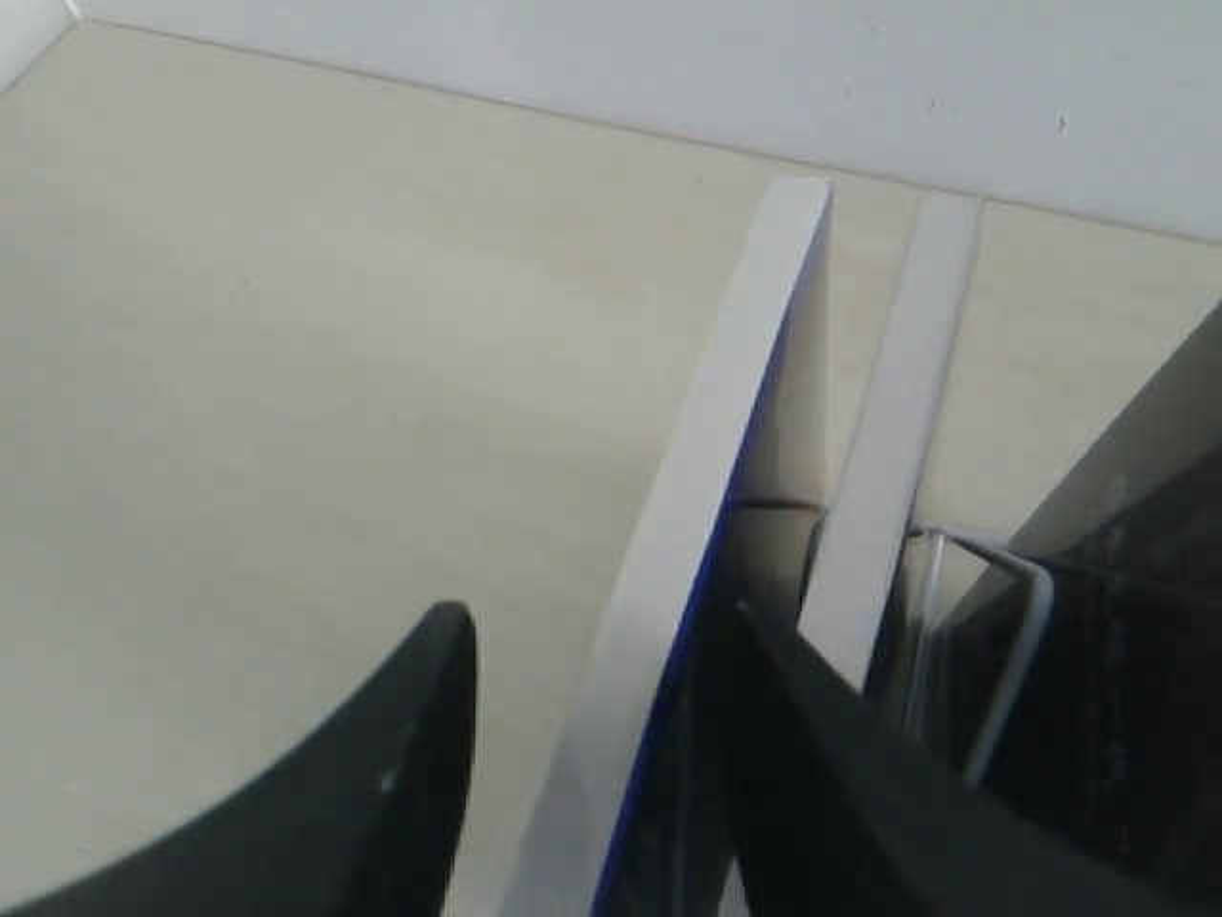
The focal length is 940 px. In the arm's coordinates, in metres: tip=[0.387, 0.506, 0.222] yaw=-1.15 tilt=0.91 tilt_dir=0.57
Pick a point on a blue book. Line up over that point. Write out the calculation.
Blue book: pixel (663, 535)
Where the gripper would land: (618, 698)
Error right in the image ≈ 0.007 m
Error up in the image ≈ 0.025 m
Image right, in the arm's axes = (cos(yaw), sin(yaw)) = (cos(-1.15), sin(-1.15)) = (0.408, -0.913)
Image up, in the arm's axes = (-sin(yaw), cos(yaw)) = (0.913, 0.408)
Move = error right × image right + error up × image up = 0.007 × (0.408, -0.913) + 0.025 × (0.913, 0.408) = (0.026, 0.004) m
Goal = tip + move = (0.387, 0.506) + (0.026, 0.004) = (0.413, 0.510) m
Length of the move = √(0.026² + 0.004²) = 0.026 m
Already lined up (within 0.02 m)? 0.026 ≥ 0.02, so no
